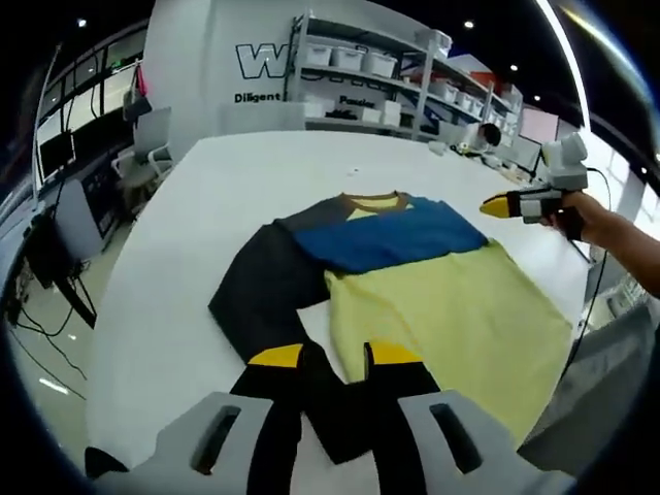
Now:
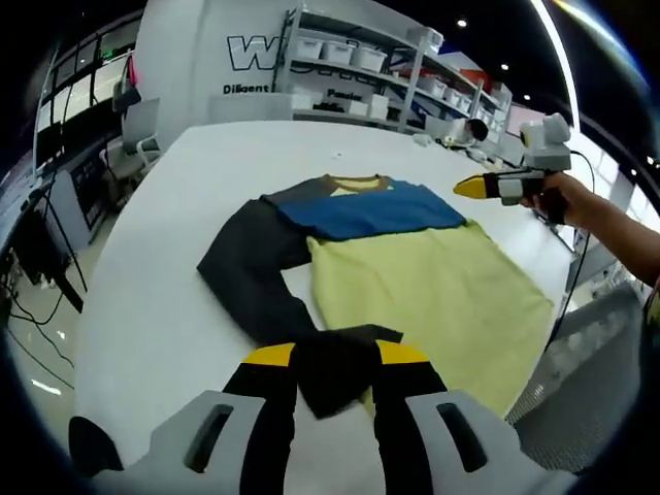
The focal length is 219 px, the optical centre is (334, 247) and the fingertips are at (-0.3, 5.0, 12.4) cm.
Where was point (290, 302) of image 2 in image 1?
[307, 347]
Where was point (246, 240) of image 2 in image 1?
[260, 274]
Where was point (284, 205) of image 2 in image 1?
[299, 232]
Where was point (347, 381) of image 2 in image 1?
[361, 426]
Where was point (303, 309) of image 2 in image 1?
[322, 356]
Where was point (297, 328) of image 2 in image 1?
[315, 377]
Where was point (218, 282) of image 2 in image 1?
[230, 322]
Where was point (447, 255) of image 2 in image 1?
[467, 281]
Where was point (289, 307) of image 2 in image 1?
[306, 352]
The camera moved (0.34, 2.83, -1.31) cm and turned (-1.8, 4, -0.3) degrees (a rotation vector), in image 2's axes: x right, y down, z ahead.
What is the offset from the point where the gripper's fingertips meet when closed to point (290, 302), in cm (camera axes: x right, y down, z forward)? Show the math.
In image 1: (307, 347)
Lens distortion: too large to triangulate
Depth by eye: about 17.4 cm
Right of the camera: about -3.7 cm
Down from the camera: about 4.6 cm
From the fingertips = (right, down, depth) - fingertips = (-3.7, 4.6, 17.4) - (-0.3, 5.0, 12.4) = (-3.4, -0.4, 5.0) cm
Between the fingers? no
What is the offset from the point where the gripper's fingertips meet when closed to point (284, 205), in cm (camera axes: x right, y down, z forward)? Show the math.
In image 1: (299, 232)
Lens distortion: small
Without the rotation = (299, 232) rotated by (1.8, -4, 0.3) degrees = (283, 225)
Parallax in y = 225 - 205 = 20 px
Pixels from centre = 225 - 247 = -22 px
Depth = (focal length * move down - pixels from centre * move ahead) / parallax = (219 * 2.83 - (-22) * (-1.31)) / 20 = (619.77 - 28.82) / 20 = 590.95 / 20 = 29.5 cm
Right of the camera: about -7.1 cm
Down from the camera: about -5.8 cm
From the fingertips = (right, down, depth) - fingertips = (-7.1, -5.8, 29.5) - (-0.3, 5.0, 12.4) = (-6.8, -10.8, 17.1) cm
Between the fingers? no
